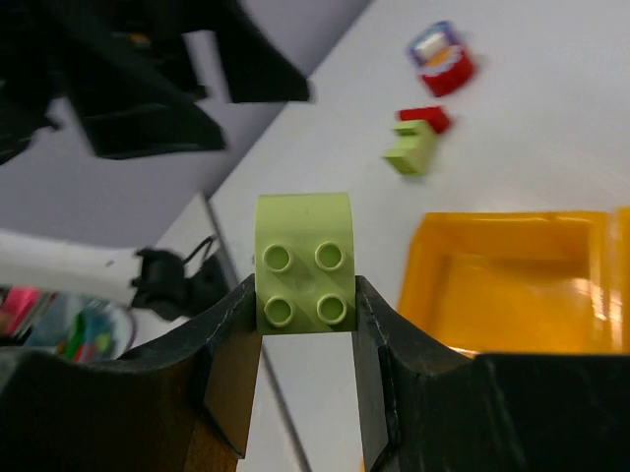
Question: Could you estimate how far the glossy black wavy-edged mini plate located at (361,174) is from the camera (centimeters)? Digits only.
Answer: glossy black wavy-edged mini plate not found

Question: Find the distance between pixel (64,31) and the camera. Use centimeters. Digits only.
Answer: 18

